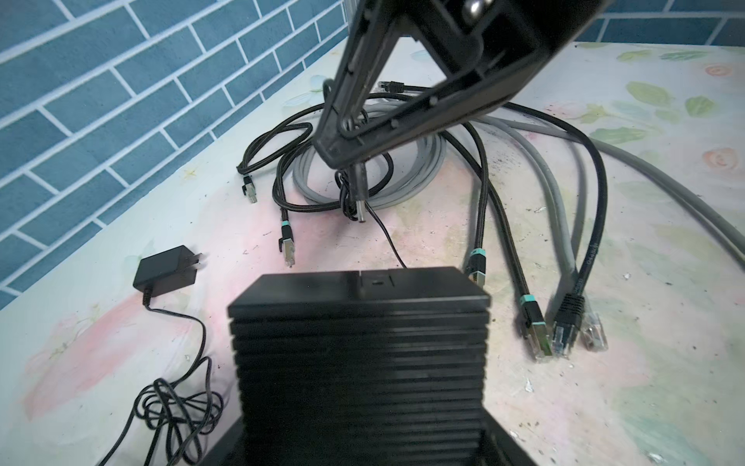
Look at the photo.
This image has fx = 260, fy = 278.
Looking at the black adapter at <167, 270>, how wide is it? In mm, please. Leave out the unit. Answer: 40
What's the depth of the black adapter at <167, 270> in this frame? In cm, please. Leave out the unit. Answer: 26.5
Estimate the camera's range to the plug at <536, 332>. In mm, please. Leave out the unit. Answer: 179
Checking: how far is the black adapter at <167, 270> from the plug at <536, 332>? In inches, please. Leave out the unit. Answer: 13.0
